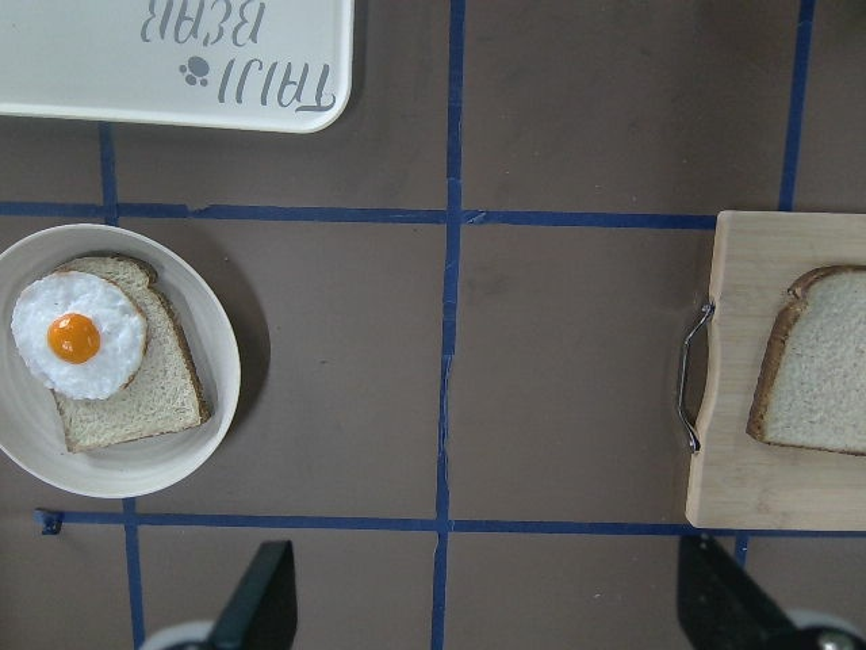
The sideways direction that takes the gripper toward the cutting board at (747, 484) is right.
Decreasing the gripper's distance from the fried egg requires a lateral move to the left.
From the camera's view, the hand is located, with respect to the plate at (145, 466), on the right.
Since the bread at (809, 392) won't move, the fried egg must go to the right in the image to meet it.
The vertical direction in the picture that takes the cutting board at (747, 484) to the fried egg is up.
